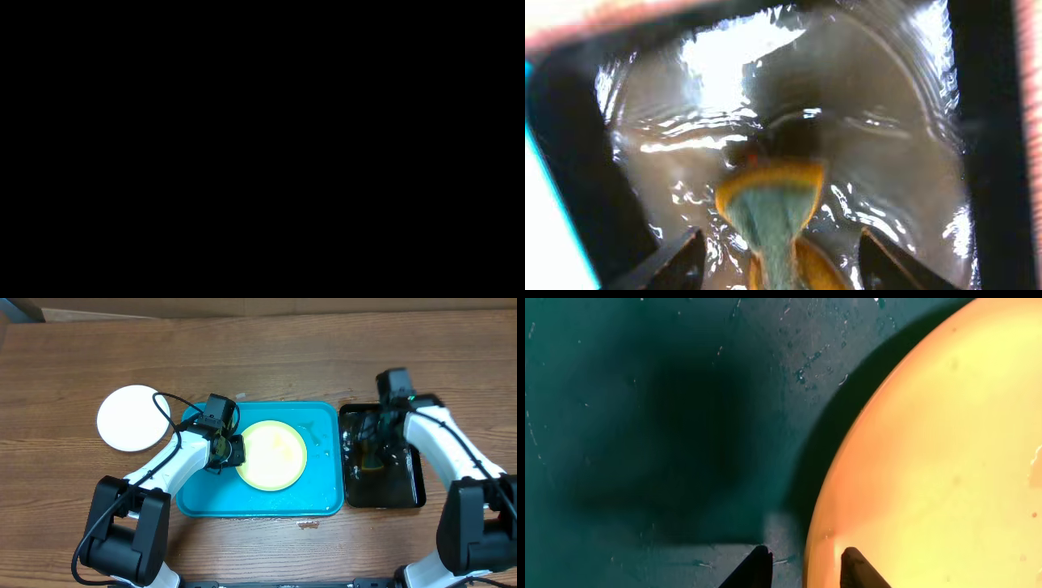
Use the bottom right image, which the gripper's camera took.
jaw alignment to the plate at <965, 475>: right: 0.06 m, up: 0.02 m
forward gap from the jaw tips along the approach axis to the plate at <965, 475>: 0.03 m
